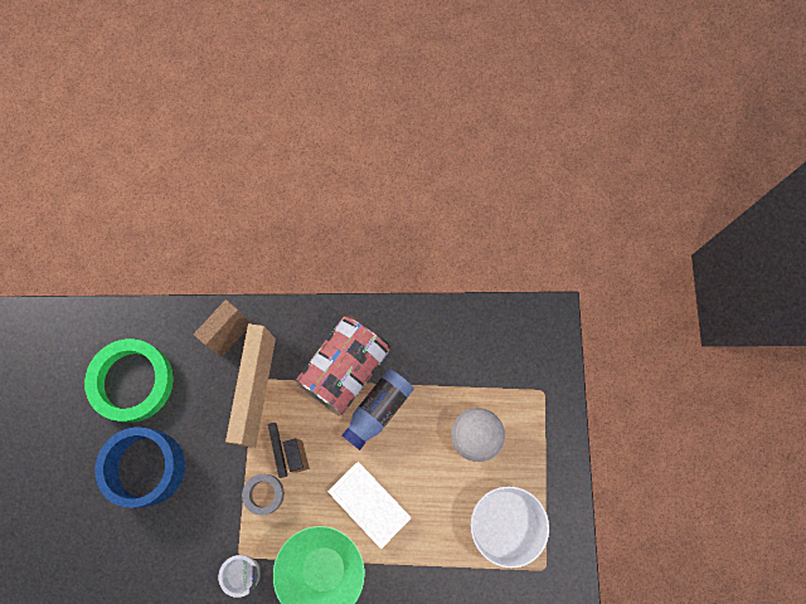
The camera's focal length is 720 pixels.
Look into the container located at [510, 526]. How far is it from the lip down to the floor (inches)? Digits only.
1.9
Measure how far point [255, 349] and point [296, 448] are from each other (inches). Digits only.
5.2
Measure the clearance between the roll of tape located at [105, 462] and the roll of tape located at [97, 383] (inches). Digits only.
0.5
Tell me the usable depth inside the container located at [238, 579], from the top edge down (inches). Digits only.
0.8
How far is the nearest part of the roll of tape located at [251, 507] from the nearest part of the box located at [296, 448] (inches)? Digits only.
0.9
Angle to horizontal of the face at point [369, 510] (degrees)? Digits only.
0
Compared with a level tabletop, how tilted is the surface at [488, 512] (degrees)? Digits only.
0
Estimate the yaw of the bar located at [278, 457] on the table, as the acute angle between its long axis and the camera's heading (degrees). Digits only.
13
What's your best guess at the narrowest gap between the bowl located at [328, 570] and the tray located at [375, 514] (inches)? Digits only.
1.2
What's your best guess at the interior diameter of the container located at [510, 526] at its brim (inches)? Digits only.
3.5
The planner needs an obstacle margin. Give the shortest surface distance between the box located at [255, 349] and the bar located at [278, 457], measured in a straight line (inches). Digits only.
0.5
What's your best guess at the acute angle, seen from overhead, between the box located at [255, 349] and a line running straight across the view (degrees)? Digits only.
82
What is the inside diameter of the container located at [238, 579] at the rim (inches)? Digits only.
1.5
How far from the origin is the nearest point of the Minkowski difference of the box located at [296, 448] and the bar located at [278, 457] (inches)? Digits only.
0.4
